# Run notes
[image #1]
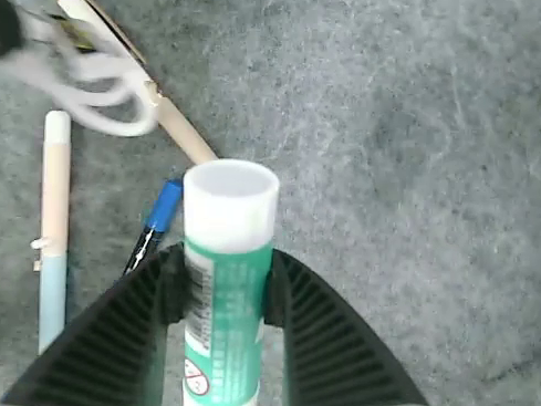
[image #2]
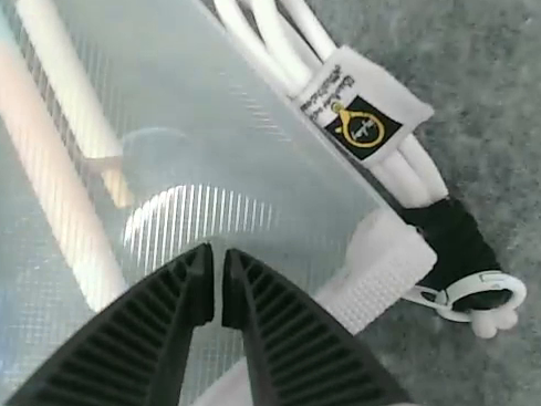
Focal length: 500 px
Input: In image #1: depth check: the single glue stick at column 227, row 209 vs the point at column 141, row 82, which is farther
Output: point at column 141, row 82
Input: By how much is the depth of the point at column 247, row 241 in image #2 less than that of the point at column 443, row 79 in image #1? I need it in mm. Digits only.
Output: 109
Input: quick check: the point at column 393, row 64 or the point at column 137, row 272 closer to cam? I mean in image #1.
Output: point at column 137, row 272
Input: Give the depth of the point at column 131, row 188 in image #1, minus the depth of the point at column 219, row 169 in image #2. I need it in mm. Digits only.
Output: 114
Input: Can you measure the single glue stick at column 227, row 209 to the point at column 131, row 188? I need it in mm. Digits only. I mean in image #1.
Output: 155
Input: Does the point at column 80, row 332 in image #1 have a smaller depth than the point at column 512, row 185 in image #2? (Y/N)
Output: Y.
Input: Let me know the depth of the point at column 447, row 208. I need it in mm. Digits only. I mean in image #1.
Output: 256
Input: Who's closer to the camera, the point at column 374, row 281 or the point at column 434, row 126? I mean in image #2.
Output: point at column 374, row 281
